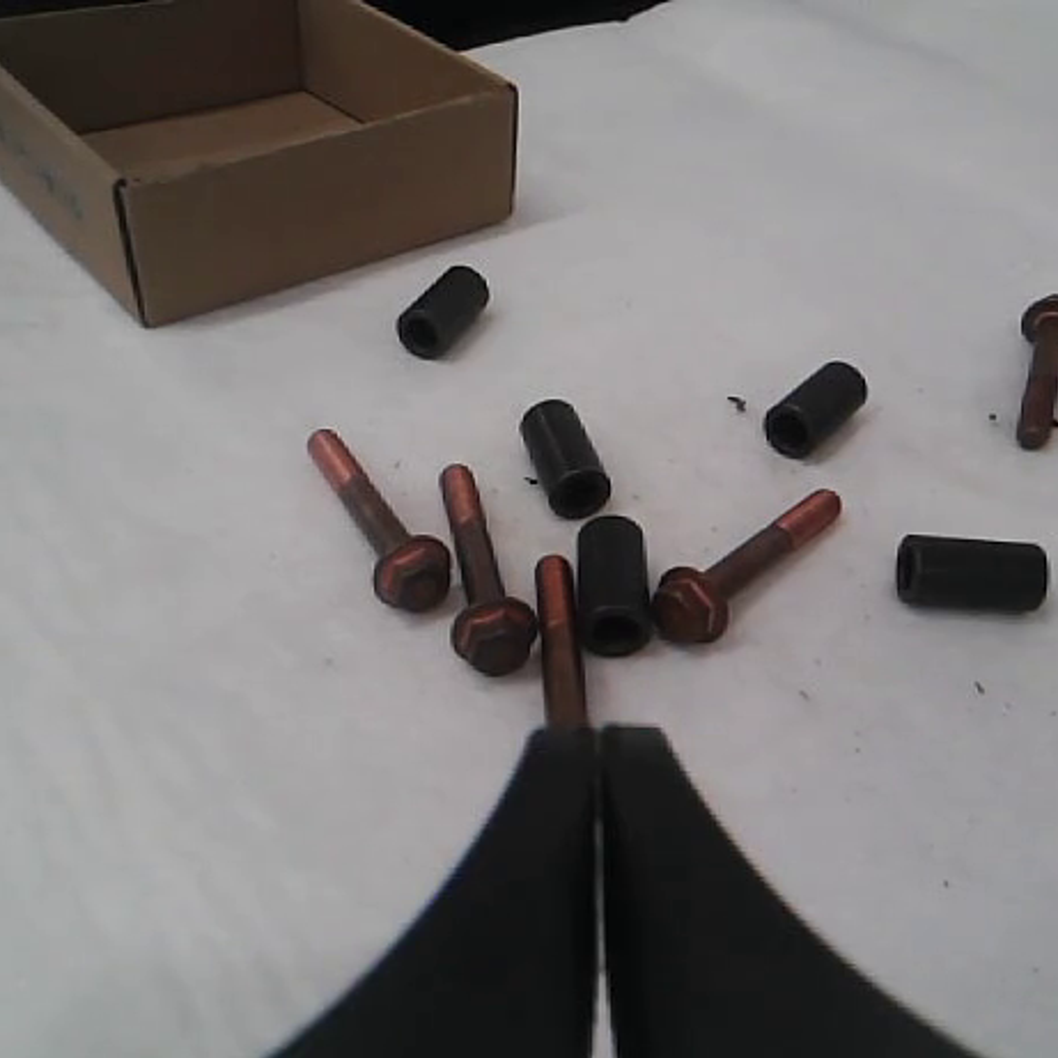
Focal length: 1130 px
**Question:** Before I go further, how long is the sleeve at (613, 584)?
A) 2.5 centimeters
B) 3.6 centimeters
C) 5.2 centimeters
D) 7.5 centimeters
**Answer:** B

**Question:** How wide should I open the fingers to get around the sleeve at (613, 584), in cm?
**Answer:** 1.7 centimeters

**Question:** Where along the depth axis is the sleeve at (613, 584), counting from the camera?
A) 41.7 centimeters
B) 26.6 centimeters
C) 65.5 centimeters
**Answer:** B

